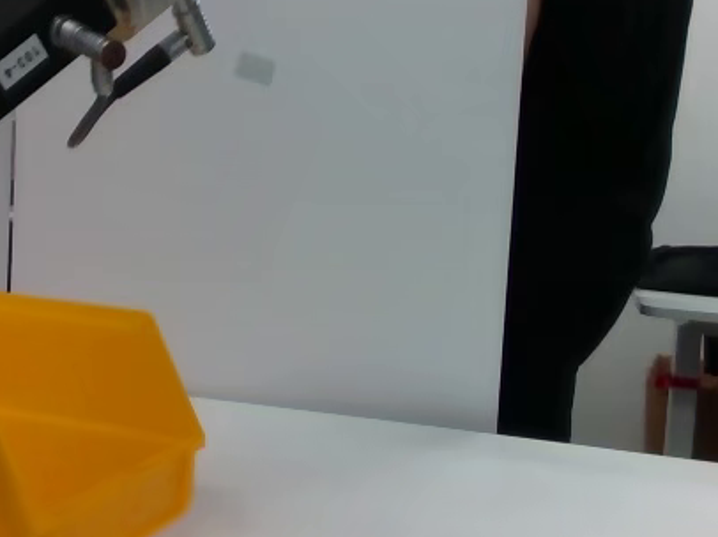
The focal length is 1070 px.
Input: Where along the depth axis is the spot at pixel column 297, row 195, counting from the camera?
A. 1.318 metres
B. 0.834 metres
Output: B. 0.834 metres
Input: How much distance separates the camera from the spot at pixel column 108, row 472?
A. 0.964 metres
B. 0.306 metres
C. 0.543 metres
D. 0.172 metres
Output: C. 0.543 metres
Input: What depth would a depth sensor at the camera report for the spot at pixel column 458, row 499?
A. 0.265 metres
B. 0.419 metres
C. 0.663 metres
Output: C. 0.663 metres
